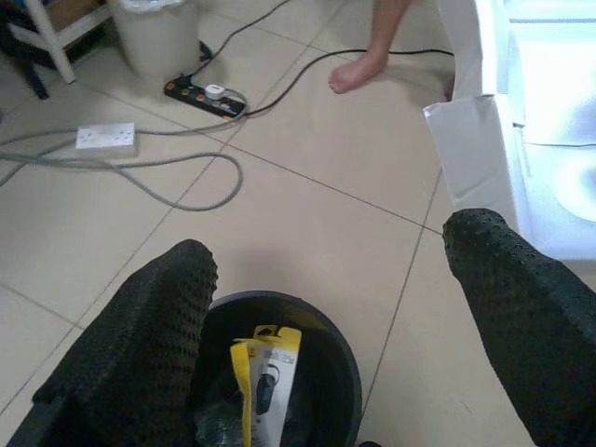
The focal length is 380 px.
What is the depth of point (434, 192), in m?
1.013
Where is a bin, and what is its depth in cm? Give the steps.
Location: (155, 30)
Opposite edges: (121, 41), (198, 41)
Apparent size = 198 - 121 = 77 px
Physical size: about 20.8 cm
Distance from the camera = focal length * physical size / apparent size = 380 * 20.8 / 77 = 102.6 cm
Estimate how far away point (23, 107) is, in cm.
99.8
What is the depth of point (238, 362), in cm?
53.7
